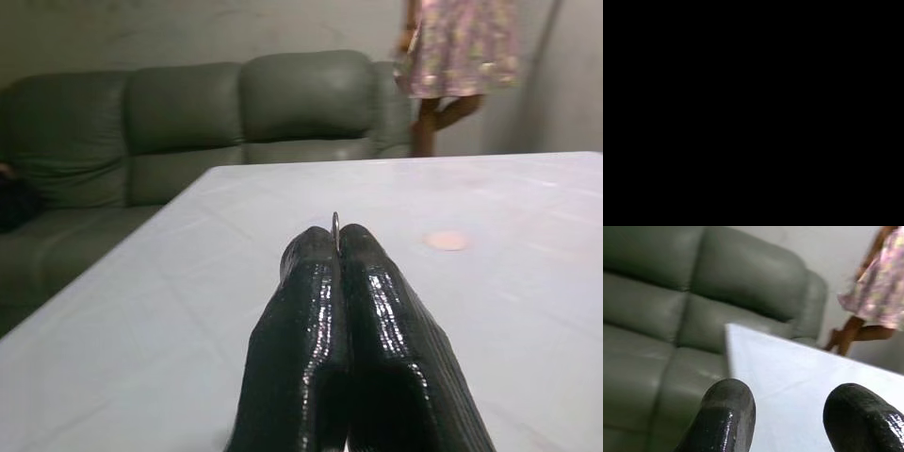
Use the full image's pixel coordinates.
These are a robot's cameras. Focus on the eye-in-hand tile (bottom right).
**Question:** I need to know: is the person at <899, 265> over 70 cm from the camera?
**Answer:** Yep

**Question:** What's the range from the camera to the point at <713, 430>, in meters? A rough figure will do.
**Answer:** Roughly 0.07 m from the viewpoint.

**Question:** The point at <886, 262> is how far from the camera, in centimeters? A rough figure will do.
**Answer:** Looks like 113 cm.

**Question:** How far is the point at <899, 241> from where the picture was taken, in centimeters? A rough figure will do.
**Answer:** I'd say 113 cm.

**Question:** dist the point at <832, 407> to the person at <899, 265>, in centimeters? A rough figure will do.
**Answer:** 118 cm or so.

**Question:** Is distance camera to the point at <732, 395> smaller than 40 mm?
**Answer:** Nope

